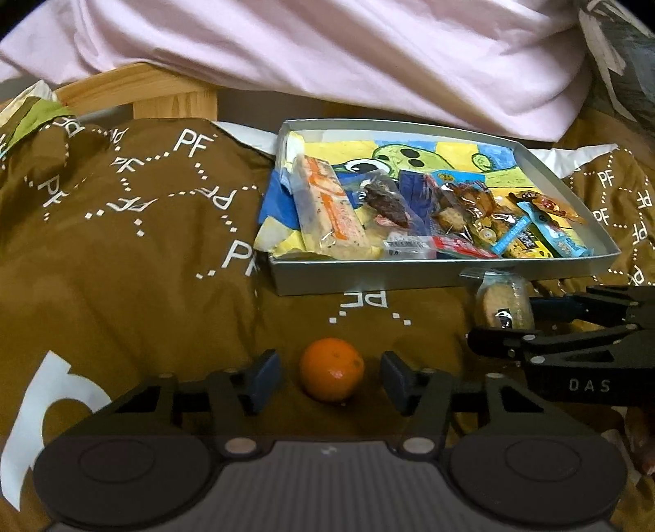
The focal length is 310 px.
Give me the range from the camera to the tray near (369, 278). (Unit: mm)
About 205 mm.
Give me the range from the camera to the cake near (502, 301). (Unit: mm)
About 183 mm.
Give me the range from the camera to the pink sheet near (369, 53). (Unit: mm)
About 292 mm.
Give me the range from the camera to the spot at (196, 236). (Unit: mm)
About 197 mm.
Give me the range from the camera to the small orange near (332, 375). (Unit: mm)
About 143 mm.
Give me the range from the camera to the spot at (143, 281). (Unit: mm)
About 152 mm.
